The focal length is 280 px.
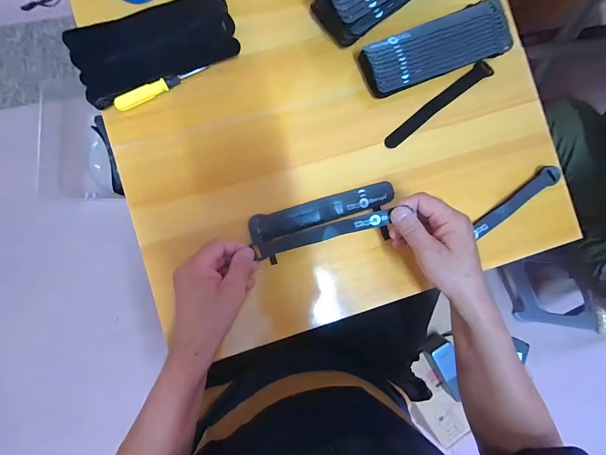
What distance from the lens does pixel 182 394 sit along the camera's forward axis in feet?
0.92

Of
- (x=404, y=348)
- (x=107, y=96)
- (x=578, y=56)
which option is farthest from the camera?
(x=578, y=56)

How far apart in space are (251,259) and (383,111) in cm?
27.5

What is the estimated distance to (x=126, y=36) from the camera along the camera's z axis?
360 mm

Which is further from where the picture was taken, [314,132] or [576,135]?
[576,135]

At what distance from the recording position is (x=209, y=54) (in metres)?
0.39

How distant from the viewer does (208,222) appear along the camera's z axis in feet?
1.24

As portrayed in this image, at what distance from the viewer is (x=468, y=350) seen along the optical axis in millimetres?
325

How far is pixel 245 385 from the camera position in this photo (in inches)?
19.56

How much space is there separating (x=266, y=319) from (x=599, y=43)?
0.84m

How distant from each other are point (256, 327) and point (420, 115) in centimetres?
51.6

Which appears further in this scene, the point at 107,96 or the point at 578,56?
the point at 578,56

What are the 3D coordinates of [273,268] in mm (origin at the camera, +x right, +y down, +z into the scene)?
(-68, 94, 643)

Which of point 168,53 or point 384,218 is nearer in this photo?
point 384,218

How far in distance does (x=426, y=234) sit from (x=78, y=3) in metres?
0.52

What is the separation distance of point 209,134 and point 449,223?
1.034ft

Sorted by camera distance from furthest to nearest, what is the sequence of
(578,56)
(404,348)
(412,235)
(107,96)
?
1. (578,56)
2. (404,348)
3. (107,96)
4. (412,235)

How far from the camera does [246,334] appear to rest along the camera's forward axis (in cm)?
61.8

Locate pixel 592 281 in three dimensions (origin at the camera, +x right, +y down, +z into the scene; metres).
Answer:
(0.583, 0.108, 0.572)

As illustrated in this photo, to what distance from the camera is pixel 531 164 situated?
41.4cm

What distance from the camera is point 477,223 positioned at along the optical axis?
0.40 metres

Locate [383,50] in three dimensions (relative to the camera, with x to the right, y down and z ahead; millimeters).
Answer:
(105, -229, 367)

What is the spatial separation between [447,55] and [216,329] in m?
0.45
